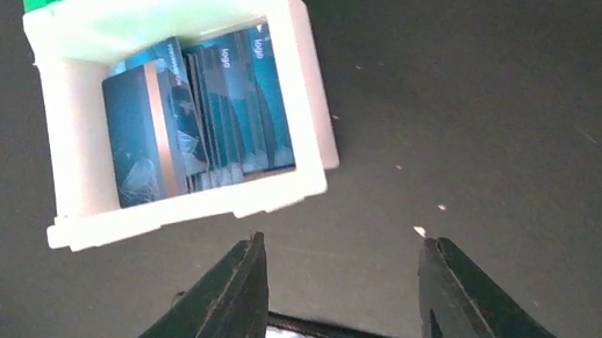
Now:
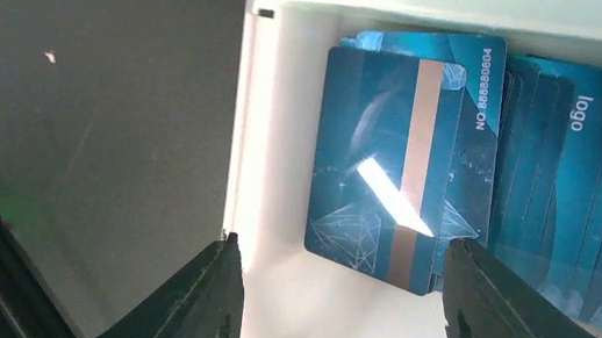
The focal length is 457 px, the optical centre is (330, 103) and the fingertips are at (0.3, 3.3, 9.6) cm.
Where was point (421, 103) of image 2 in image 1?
[151, 88]
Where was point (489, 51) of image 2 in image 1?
[171, 45]
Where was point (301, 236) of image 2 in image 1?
[116, 201]
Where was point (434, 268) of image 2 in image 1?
[187, 172]
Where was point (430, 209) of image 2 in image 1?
[172, 141]
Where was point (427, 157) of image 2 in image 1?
[162, 114]
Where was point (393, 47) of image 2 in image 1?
[130, 65]
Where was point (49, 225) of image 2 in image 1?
out of view
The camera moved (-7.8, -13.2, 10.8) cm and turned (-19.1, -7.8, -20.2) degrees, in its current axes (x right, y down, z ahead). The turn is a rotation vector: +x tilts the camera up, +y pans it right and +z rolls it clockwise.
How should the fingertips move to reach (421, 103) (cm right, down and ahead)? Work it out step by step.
Match in image 1: (151, 88)
Lens distortion: small
Corrected for the turn = (151, 88) rotated by (19.1, 7.8, 20.2) degrees = (250, -120)
Parallax in y = -120 - 103 = -223 px
Pixels from centre = -120 - 103 = -223 px
Depth = (focal length * move down - pixels from centre * move ahead) / parallax = (457 * (-13.2) - (-223) * 10.8) / (-223) = (-6032.4 - (-2408.4)) / (-223) = -3624 / (-223) = 16.3 cm
Right of the camera = (x - centre x) * depth / focal length = (421 - 330) * 16.3 / 457 = 3.2 cm
Down from the camera = (y - centre y) * depth / focal length = (103 - 103) * 16.3 / 457 = 0.0 cm
Offset = (right, down, depth) - fingertips = (3.2, 0.0, 16.3) - (0.3, 3.3, 9.6) = (2.9, -3.3, 6.7) cm
Is that point where the fingertips would close? no
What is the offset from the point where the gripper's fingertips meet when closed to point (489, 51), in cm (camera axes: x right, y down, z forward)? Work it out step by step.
Match in image 1: (171, 45)
Lens distortion: small
Corrected for the turn = (171, 45) rotated by (19.1, 7.8, 20.2) degrees = (282, -162)
Parallax in y = -162 - 51 = -213 px
Pixels from centre = -162 - 103 = -265 px
Depth = (focal length * move down - pixels from centre * move ahead) / parallax = (457 * (-13.2) - (-265) * 10.8) / (-213) = (-6032.4 - (-2862)) / (-213) = -3170.4 / (-213) = 14.9 cm
Right of the camera = (x - centre x) * depth / focal length = (489 - 330) * 14.9 / 457 = 5.2 cm
Down from the camera = (y - centre y) * depth / focal length = (51 - 103) * 14.9 / 457 = -1.7 cm
Offset = (right, down, depth) - fingertips = (5.2, -1.7, 14.9) - (0.3, 3.3, 9.6) = (4.9, -5.0, 5.3) cm
Is that point where the fingertips would close? no
